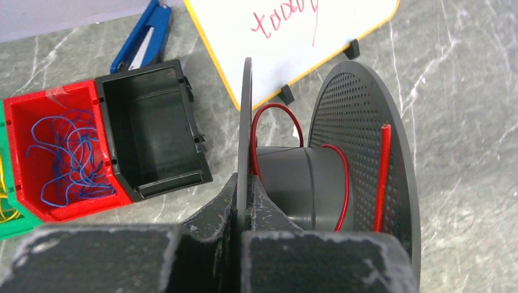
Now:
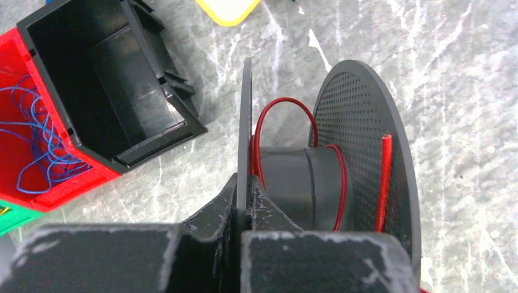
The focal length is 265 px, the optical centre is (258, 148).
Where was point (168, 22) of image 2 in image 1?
[196, 97]
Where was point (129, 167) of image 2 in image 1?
[143, 197]
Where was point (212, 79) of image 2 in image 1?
[220, 143]
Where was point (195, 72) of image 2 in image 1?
[209, 135]
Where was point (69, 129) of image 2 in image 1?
[114, 159]
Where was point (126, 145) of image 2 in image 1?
[142, 181]
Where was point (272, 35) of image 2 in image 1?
[268, 123]
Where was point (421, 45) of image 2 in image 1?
hidden
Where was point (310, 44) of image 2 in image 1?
[293, 135]
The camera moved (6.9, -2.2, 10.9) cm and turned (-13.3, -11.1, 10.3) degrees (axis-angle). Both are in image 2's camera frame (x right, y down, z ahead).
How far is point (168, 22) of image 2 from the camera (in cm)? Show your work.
Same point in image 1: (196, 97)
Lens distortion: small
With the camera's turn undone = (196, 97) rotated by (13.3, 11.1, -10.3) degrees = (232, 40)
Shift in x = 232 - 168 = 64 px
Pixels from centre = 232 - 258 = -26 px
Depth = (focal length × move right - pixels from centre × move ahead) / shift = (265 × 6.9 - (-26) × 10.9) / 64 = (1828.5 - (-283.4)) / 64 = 2111.9 / 64 = 33.0 cm
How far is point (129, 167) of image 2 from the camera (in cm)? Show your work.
Same point in image 1: (143, 197)
Lens distortion: small
With the camera's turn undone = (143, 197) rotated by (13.3, 11.1, -10.3) degrees = (206, 148)
Shift in x = 206 - 129 = 77 px
Pixels from centre = 206 - 258 = -52 px
Depth = (focal length × move right - pixels from centre × move ahead) / shift = (265 × 6.9 - (-52) × 10.9) / 77 = (1828.5 - (-566.8)) / 77 = 2395.3 / 77 = 31.1 cm
